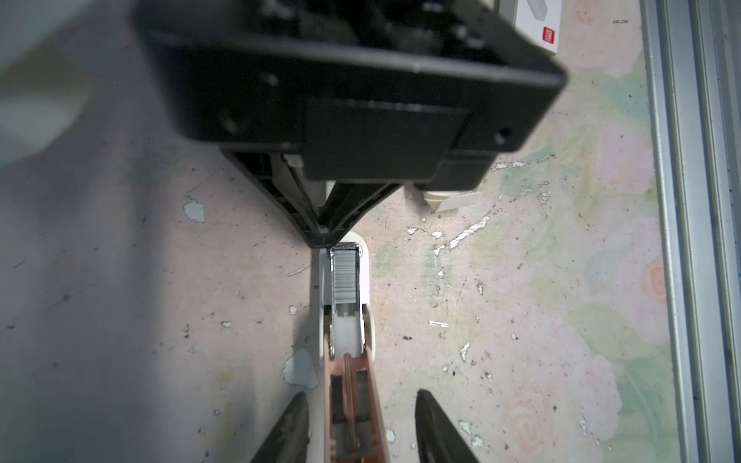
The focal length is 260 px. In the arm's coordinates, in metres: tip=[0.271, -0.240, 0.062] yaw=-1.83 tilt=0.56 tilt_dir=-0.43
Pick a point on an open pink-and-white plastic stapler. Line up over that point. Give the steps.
Open pink-and-white plastic stapler: at (347, 334)
Where the gripper would land: (352, 378)
Error right in the picture ~ -0.002 m
Error up in the picture ~ 0.015 m
Picture right, in the arm's axes = (cos(yaw), sin(yaw)) = (cos(-1.83), sin(-1.83)) = (-0.256, -0.967)
Picture up, in the arm's axes = (-sin(yaw), cos(yaw)) = (0.967, -0.256)
Move = error right * picture right + error up * picture up = -0.002 * (-0.256, -0.967) + 0.015 * (0.967, -0.256) = (0.015, -0.002) m
New position = tip + move = (0.271, -0.240) + (0.015, -0.002) = (0.286, -0.242) m
Distance to move = sqrt(0.015**2 + (-0.002)**2) = 0.015 m
Lined up before the move (within 0.02 m)? 0.015 < 0.02, so yes
